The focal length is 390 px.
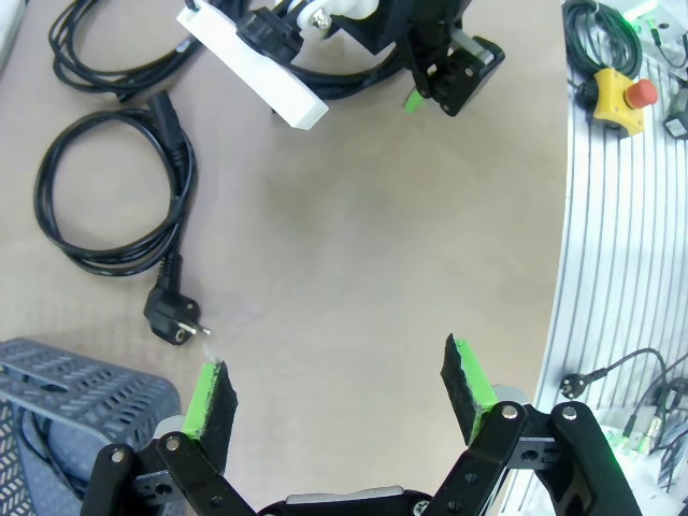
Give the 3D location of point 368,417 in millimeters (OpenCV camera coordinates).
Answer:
(19, 126, 302)

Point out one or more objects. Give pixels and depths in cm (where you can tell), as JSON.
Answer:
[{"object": "coiled cable", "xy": [113, 195]}, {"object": "plug", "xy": [173, 316], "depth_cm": 26.1}]

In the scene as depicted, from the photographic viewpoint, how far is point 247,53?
13.6cm

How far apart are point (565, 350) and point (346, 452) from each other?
1.128 feet

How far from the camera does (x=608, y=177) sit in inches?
18.17

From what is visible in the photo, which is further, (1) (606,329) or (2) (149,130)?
(1) (606,329)

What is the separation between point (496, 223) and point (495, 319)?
80 millimetres

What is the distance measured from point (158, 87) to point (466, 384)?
319mm

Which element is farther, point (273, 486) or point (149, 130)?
point (273, 486)

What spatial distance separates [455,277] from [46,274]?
1.180 ft

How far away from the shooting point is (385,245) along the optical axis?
11.74 inches

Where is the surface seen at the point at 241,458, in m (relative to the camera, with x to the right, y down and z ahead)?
(-0.089, 0.167, 0.298)

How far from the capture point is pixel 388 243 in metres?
0.298

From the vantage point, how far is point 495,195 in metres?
0.302

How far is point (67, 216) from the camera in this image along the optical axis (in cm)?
28.1

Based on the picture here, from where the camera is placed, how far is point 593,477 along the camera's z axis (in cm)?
6.5

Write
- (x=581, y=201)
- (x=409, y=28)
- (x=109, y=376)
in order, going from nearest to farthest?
(x=409, y=28) < (x=109, y=376) < (x=581, y=201)

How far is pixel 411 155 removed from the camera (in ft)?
0.974
